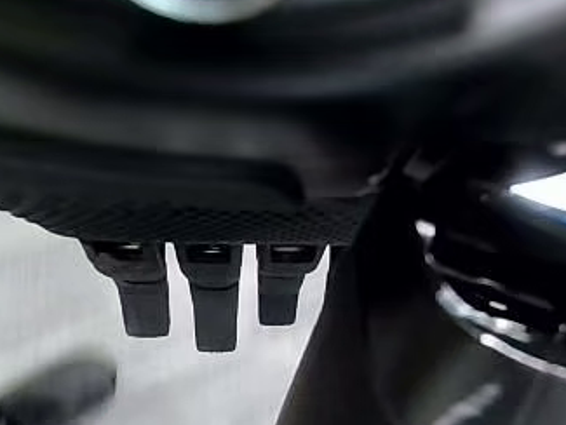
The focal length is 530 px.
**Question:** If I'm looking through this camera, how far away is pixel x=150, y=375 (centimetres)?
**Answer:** 60.3 centimetres.

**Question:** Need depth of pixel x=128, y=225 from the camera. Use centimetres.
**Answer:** 8.0 centimetres.

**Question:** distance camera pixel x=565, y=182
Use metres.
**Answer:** 0.068 metres.

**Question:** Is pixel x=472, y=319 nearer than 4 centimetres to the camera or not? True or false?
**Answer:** False.

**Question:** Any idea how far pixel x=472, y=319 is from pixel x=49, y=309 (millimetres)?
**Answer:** 606 millimetres.

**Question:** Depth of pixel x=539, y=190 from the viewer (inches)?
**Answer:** 2.7 inches.

